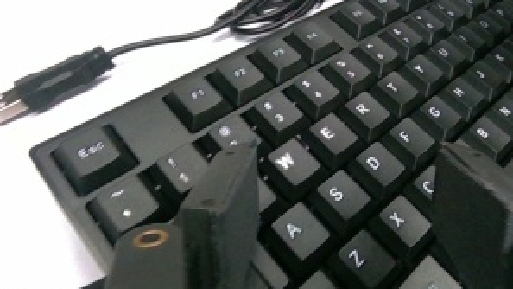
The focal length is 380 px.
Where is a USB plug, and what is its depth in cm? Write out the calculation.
Position in the image: (35, 90)
Edge pixels: (40, 71), (55, 100)
Span in the image = sqrt((55 - 40)**2 + (100 - 71)**2) = 33 px
Physical span ~ 1.2 cm
Distance = focal length * physical span / span in the image = 380 * 1.2 / 33 = 13.8 cm
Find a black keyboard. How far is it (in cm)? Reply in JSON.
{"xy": [406, 73], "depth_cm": 16.2}
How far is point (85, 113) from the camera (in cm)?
14.6
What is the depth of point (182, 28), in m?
0.182
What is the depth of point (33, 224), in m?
0.120
